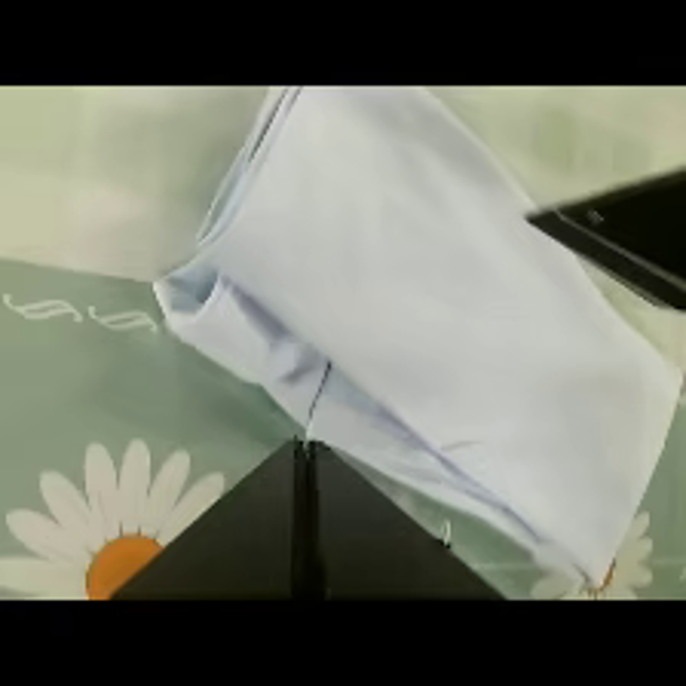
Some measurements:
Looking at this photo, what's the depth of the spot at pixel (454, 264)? approximately 431 millimetres
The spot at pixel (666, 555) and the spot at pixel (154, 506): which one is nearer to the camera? the spot at pixel (154, 506)
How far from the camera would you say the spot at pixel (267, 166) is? approximately 371 millimetres
